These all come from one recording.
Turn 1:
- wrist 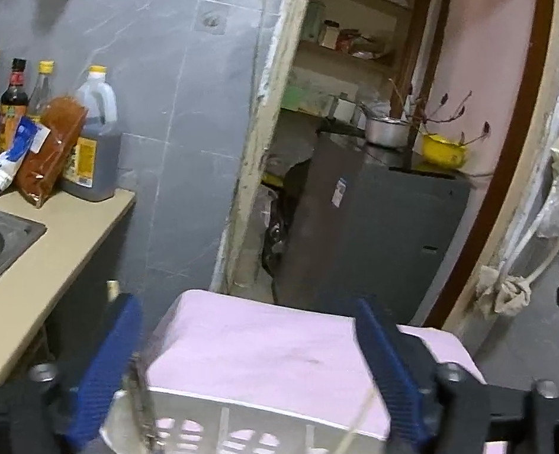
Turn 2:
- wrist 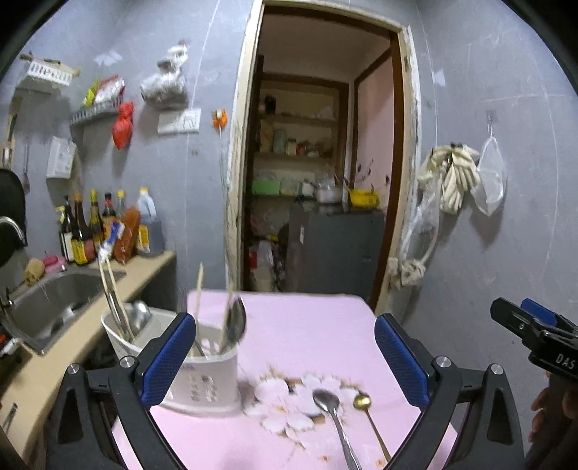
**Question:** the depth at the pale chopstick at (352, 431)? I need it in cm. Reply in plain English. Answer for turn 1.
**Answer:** I'd say 21.1 cm.

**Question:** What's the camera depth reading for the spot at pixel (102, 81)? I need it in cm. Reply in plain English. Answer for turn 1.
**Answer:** It's 57.6 cm away.

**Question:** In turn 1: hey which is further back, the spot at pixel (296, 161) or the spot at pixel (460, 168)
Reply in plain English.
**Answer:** It's the spot at pixel (296, 161).

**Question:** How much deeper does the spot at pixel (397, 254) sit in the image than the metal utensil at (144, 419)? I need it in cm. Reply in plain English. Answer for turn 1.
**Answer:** 112.7 cm, approximately.

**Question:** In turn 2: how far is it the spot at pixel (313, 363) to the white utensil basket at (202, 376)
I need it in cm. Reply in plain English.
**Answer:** Around 21.6 cm.

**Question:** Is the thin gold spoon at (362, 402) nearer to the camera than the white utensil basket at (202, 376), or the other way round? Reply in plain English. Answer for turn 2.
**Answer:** The white utensil basket is nearer the lens.

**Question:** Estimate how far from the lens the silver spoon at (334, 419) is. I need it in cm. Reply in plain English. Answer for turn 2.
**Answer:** It's 23.8 cm away.

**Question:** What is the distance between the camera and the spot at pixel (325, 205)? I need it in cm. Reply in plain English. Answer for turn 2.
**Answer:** The camera is 145.4 cm from the spot at pixel (325, 205).

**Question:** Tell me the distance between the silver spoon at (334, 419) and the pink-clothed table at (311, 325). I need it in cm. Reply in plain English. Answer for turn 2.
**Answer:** Looks like 23.5 cm.

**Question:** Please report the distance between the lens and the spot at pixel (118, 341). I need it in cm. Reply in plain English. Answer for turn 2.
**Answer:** Roughly 19.1 cm.

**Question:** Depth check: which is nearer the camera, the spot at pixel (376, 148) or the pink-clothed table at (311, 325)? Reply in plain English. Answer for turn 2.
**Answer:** The pink-clothed table at (311, 325) is the nearer one.

